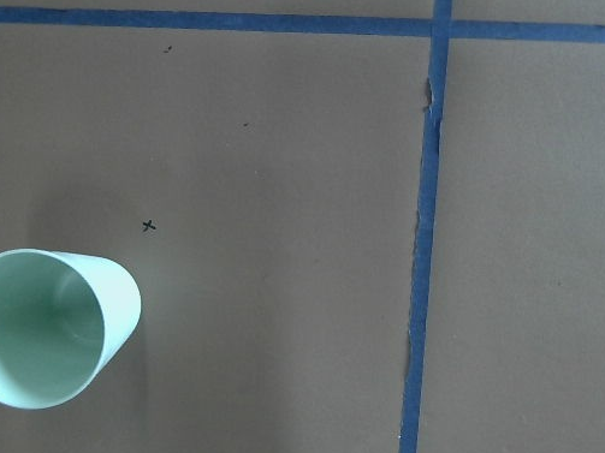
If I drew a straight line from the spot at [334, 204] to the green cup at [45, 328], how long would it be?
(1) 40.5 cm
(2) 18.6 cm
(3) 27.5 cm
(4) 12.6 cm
(2) 18.6 cm

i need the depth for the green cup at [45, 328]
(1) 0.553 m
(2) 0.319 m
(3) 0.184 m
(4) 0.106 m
(2) 0.319 m

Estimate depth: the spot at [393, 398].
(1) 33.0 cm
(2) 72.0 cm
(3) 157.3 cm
(1) 33.0 cm

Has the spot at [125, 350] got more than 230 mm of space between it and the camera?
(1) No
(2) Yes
(2) Yes

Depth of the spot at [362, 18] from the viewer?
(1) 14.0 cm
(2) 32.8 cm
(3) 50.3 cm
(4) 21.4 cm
(2) 32.8 cm

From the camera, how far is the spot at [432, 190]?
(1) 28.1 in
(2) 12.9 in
(2) 12.9 in

